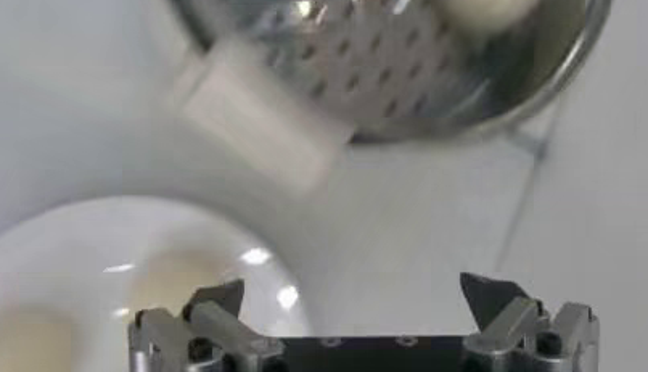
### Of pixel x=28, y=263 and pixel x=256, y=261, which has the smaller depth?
pixel x=28, y=263

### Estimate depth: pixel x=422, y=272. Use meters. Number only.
0.549

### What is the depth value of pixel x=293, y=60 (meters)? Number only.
0.328

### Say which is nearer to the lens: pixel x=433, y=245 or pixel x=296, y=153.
pixel x=296, y=153

